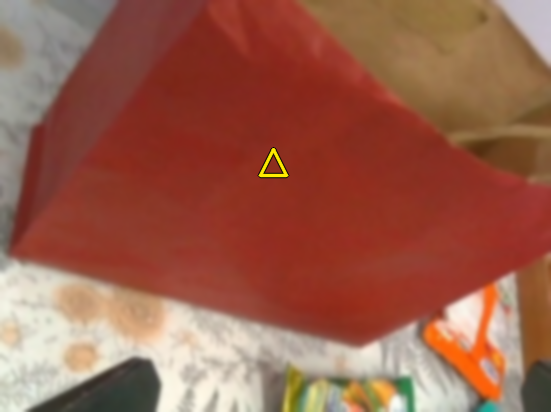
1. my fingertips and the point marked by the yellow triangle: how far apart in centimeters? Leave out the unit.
18.6
